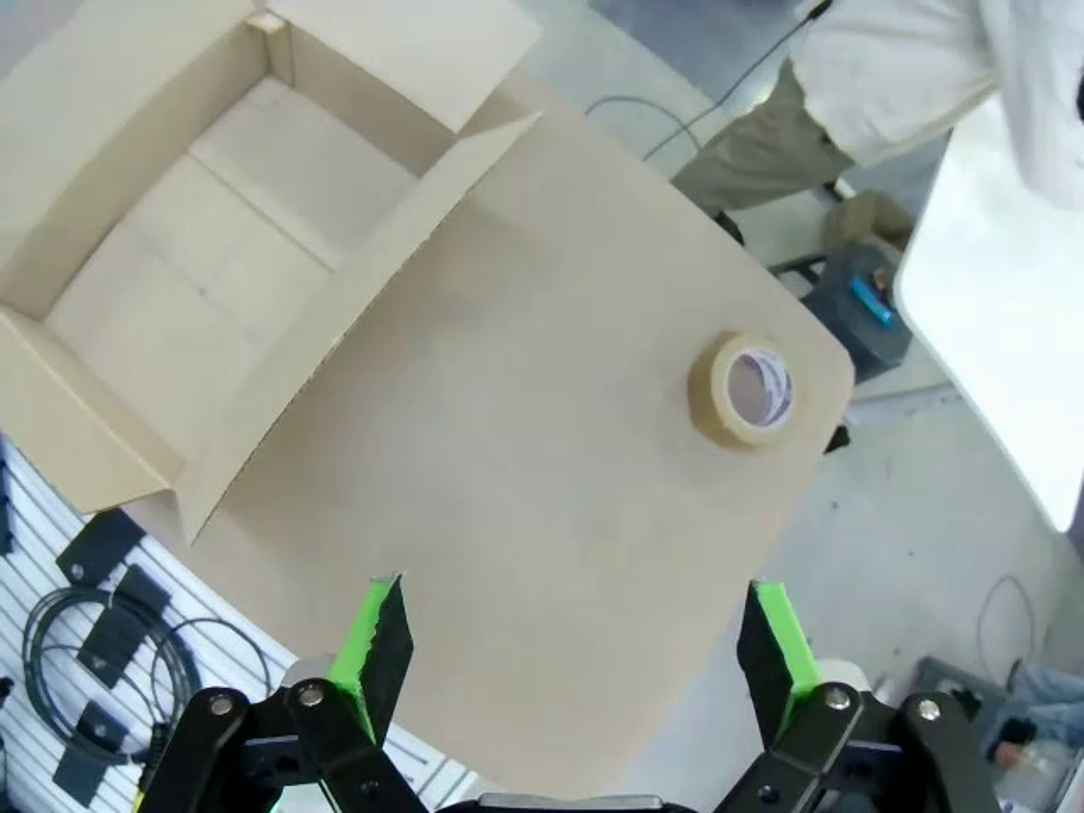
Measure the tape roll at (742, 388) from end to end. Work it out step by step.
True size ≈ 10.6 cm
Opposite edges: (742, 334), (742, 444)
Size in the image = 444 - 334 = 110 px
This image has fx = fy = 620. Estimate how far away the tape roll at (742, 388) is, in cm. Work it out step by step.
Depth = focal length · true size / size in the image = 620 · 10.6 / 110 = 59.7 cm
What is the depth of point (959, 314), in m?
0.75
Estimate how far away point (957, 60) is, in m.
0.59
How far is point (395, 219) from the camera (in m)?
0.43
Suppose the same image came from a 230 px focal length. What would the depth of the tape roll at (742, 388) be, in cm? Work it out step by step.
Depth = focal length · true size / size in the image = 230 · 10.6 / 110 = 22.2 cm
